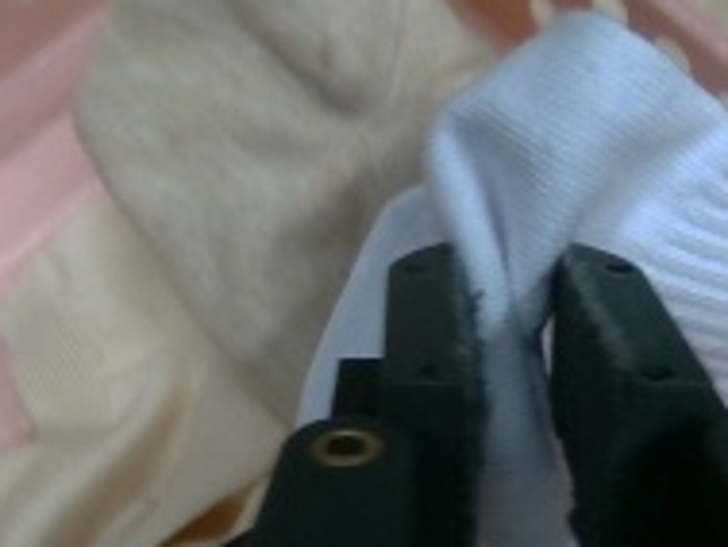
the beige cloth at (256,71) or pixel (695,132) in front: Pixel (695,132)
